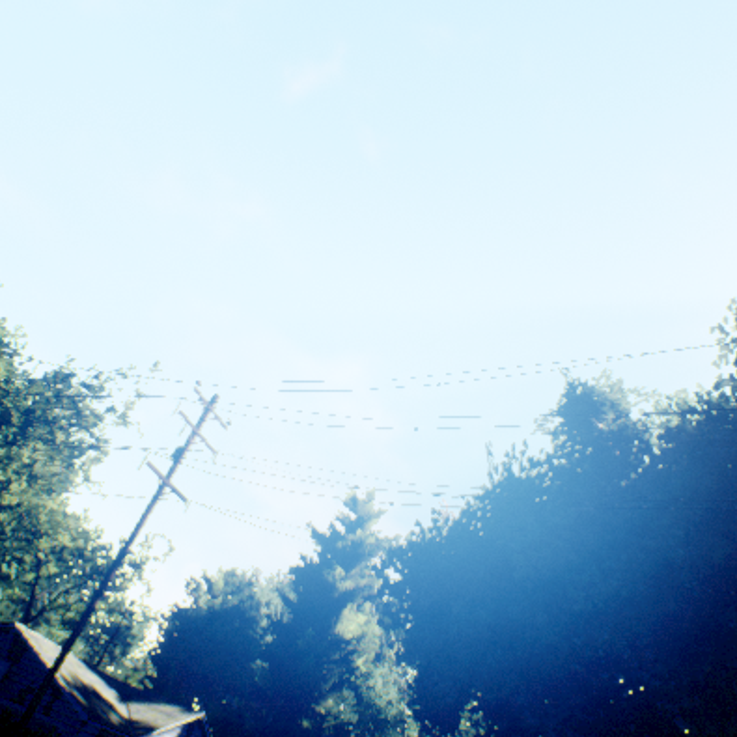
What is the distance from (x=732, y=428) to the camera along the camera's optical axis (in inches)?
1226

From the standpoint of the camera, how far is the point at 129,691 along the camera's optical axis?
3315cm

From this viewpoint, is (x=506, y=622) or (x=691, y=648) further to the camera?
(x=506, y=622)

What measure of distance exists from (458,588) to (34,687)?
20464 mm

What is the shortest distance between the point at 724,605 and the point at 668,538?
25.4 feet

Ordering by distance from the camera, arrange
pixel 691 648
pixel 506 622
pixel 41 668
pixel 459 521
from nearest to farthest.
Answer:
1. pixel 691 648
2. pixel 41 668
3. pixel 506 622
4. pixel 459 521

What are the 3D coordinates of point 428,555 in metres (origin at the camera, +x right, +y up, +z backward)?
(3.52, -10.92, -34.50)

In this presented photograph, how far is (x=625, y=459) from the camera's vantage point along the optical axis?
3509cm

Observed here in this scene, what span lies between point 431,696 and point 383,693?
3473 centimetres

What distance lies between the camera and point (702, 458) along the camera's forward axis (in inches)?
1174

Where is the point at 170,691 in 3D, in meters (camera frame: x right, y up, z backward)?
(-21.02, -34.62, -63.56)

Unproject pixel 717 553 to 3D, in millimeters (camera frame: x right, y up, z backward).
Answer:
(14939, -7949, -25212)

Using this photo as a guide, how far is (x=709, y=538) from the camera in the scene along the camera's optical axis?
83.3ft

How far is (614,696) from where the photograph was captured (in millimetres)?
26465

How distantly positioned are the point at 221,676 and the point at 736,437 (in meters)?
46.8

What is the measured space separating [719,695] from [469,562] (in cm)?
1353

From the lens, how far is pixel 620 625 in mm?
29549

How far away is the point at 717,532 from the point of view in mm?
25131

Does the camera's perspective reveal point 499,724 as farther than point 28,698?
Yes

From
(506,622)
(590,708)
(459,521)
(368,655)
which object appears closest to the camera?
(590,708)

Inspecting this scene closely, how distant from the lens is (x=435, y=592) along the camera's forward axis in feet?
109

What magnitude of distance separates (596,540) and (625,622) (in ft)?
29.2

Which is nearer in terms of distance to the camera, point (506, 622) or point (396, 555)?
point (506, 622)
